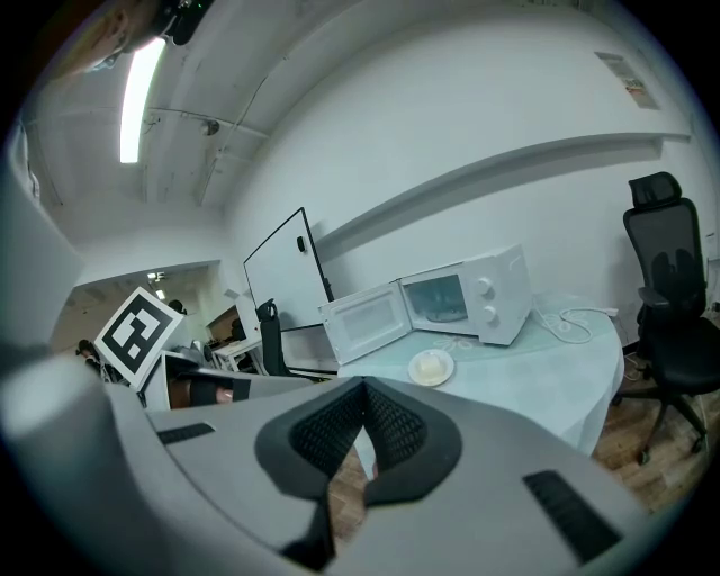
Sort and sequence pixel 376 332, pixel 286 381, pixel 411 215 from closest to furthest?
pixel 286 381, pixel 376 332, pixel 411 215

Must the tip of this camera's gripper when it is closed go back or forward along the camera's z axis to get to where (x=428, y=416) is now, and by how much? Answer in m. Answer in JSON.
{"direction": "back", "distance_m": 0.050}

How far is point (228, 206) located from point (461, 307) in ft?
11.781

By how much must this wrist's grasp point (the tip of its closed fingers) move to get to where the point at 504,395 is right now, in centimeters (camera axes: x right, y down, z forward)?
(28.7, 15.7, 13.6)

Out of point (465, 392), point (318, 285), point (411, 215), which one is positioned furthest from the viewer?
point (318, 285)

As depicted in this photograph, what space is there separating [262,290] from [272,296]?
0.689 feet

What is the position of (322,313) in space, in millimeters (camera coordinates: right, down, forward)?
(-147, 92, 618)

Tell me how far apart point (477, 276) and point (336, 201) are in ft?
3.695

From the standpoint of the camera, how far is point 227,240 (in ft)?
8.255

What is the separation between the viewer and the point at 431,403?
0.222 ft

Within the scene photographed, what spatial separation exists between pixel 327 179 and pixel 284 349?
217.4 cm

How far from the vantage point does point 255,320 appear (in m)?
2.326

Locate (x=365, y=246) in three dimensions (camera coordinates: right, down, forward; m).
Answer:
(0.024, -0.328, 1.309)

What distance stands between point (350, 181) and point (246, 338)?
295.3cm

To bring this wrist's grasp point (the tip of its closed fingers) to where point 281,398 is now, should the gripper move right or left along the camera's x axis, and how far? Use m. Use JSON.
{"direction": "left", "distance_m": 0.033}

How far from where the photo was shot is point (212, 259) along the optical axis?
226.4 cm

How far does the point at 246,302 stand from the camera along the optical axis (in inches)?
94.19

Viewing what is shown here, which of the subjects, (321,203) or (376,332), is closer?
(376,332)

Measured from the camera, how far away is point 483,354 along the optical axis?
0.394 m

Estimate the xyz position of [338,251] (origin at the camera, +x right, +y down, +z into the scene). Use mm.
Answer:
(-208, -324, 1448)

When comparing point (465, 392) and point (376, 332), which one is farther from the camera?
point (376, 332)

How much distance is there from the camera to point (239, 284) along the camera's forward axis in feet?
8.123

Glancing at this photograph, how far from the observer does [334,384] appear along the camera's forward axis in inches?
3.63

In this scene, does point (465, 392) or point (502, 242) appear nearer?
point (465, 392)

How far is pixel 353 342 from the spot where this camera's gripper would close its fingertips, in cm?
57.8

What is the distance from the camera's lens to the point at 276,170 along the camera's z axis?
1.529 m

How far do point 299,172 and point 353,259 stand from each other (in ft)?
3.221
